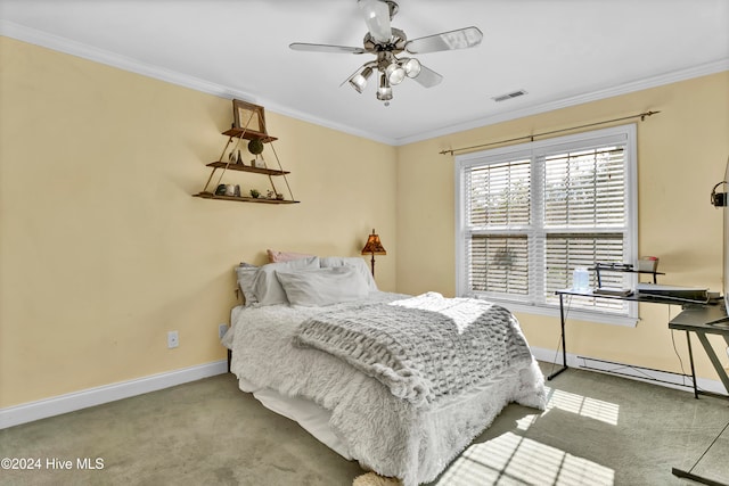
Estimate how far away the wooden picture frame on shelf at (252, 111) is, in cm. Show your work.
Edge pixels: (232, 115), (265, 115)
Actual size: about 28.7 cm
Size in the image = 265 - 232 = 33 px
Focal length: about 370 px
Distance from the camera = focal length * actual size / size in the image = 370 * 28.7 / 33 = 321.8 cm
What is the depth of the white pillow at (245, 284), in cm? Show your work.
Edge pixels: (248, 263), (246, 306)
Actual size: about 36.9 cm
Size in the image = sqrt((248 - 246)^2 + (306 - 263)^2) = 43 px
Distance from the camera = focal length * actual size / size in the image = 370 * 36.9 / 43 = 317.5 cm
